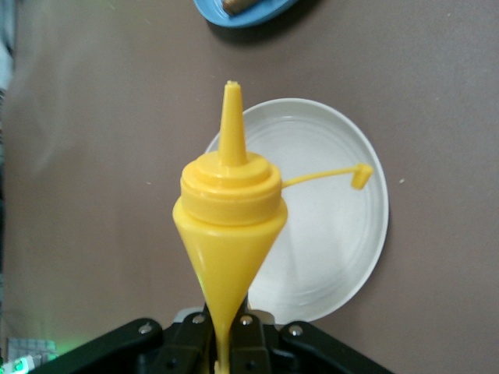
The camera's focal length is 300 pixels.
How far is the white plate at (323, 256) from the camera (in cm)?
25.1
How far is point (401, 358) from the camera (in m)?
0.21
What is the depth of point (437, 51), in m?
0.24
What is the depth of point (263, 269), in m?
0.29
